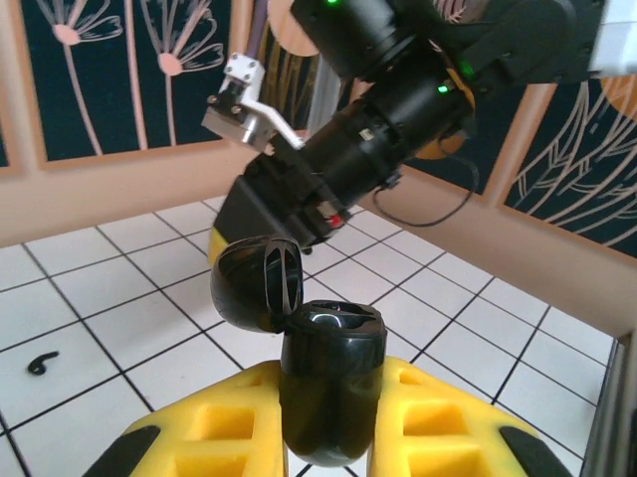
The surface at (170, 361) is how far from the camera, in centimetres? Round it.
43 centimetres
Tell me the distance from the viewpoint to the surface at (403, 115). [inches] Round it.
10 inches
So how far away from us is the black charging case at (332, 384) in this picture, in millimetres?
70 millimetres
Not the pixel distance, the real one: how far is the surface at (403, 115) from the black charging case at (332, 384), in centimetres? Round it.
21 centimetres
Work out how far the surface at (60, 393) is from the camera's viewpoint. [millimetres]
376 millimetres
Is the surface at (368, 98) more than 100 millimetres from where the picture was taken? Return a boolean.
true
